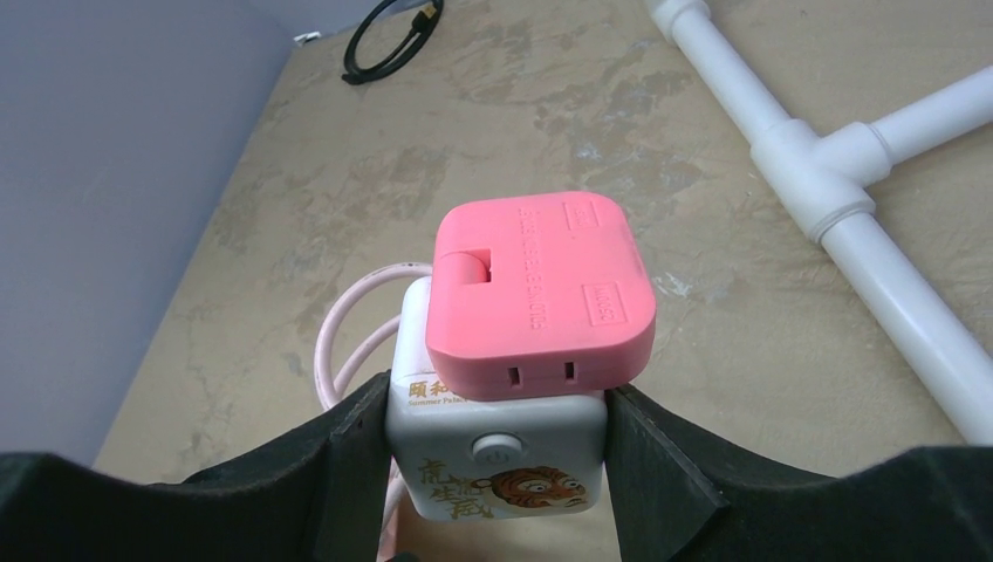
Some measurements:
(1) How far from the camera would you say the white pipe is (cm)?
Solution: 24.7 cm
(2) gripper aperture needed for the socket (cm)?
Solution: 5.3 cm
